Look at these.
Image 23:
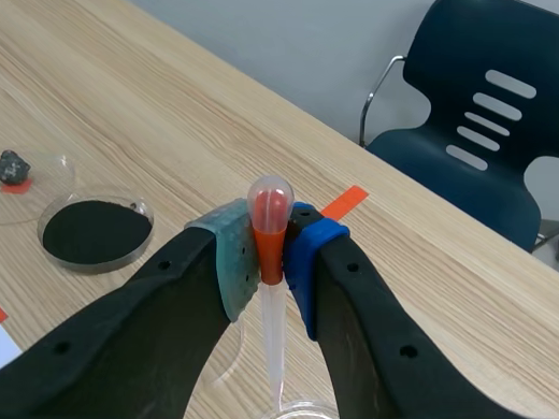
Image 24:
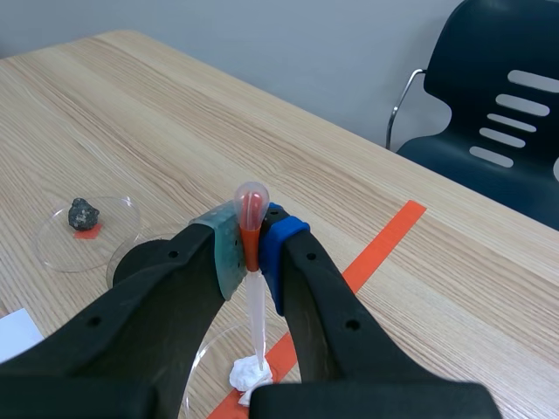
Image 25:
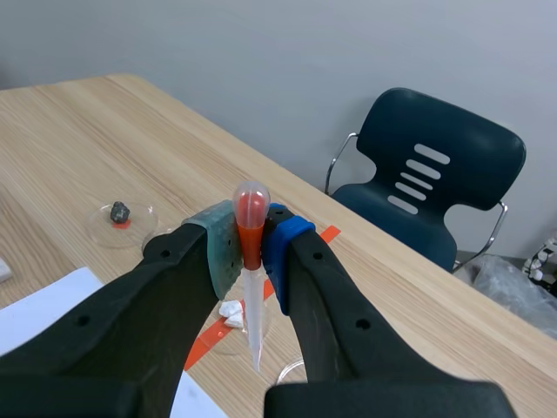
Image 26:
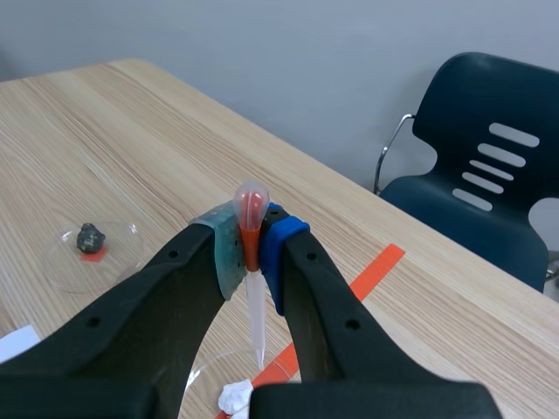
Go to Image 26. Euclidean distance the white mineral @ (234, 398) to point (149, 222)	9in
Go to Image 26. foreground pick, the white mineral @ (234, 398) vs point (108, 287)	the white mineral @ (234, 398)
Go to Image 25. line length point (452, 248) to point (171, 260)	44in
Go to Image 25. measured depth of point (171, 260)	3in
